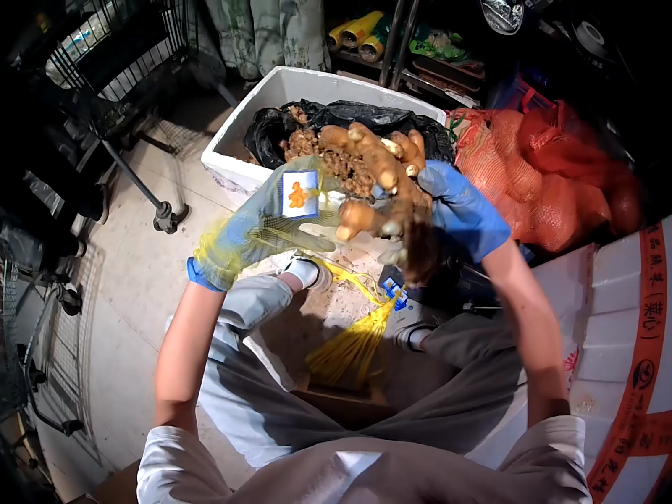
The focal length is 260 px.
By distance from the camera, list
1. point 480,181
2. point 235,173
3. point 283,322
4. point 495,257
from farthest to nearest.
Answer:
point 283,322 > point 235,173 > point 480,181 > point 495,257

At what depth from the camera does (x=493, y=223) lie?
0.248 meters

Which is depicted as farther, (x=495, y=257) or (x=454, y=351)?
(x=454, y=351)

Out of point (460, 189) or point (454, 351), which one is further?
point (454, 351)

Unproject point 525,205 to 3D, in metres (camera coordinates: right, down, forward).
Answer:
(0.477, -0.123, 0.517)

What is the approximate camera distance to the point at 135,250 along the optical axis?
795 mm

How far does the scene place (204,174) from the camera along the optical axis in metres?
0.925

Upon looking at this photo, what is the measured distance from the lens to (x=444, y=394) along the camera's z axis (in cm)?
40.2

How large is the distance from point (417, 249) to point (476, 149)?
50.9 centimetres

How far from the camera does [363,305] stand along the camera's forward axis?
0.792 meters

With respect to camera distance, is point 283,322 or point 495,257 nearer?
point 495,257

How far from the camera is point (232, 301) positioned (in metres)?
0.530

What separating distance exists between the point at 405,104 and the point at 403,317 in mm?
666

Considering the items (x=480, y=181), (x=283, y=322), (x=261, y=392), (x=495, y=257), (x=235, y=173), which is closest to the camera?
(x=495, y=257)

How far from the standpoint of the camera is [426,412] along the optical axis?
391 mm

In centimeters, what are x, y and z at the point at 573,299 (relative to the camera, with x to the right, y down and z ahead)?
(51.8, 10.0, 37.6)

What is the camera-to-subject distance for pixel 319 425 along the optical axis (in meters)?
0.423

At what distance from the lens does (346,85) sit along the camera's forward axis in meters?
0.700

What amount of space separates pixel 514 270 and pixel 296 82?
0.849 metres

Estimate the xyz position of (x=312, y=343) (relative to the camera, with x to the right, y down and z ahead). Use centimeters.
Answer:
(-7.4, 28.3, 75.9)

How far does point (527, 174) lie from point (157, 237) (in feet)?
3.944

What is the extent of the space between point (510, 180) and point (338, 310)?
2.018ft

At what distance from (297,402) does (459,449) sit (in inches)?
13.32
